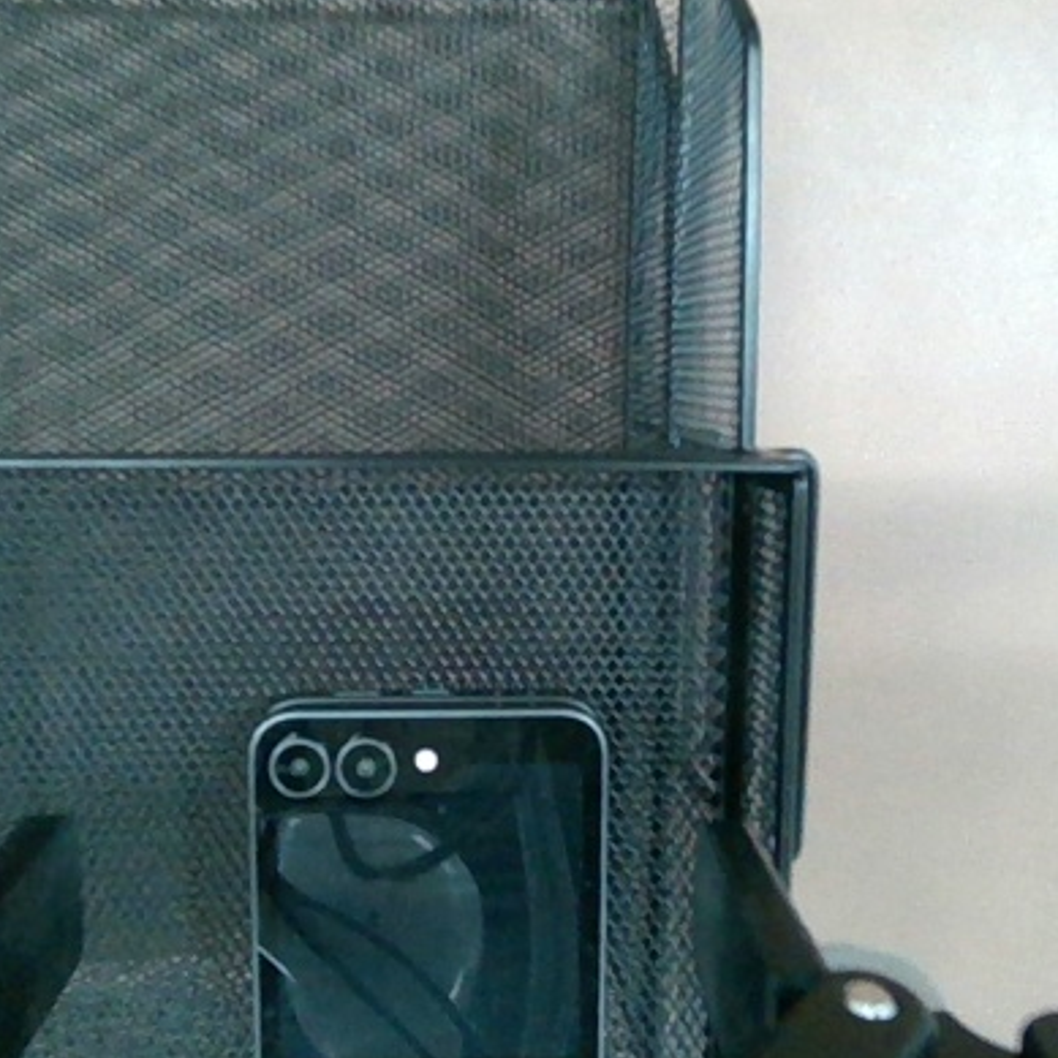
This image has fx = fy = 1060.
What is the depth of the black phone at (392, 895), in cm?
21.5
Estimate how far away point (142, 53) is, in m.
0.32
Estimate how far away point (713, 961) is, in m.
0.14
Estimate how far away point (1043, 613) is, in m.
0.36
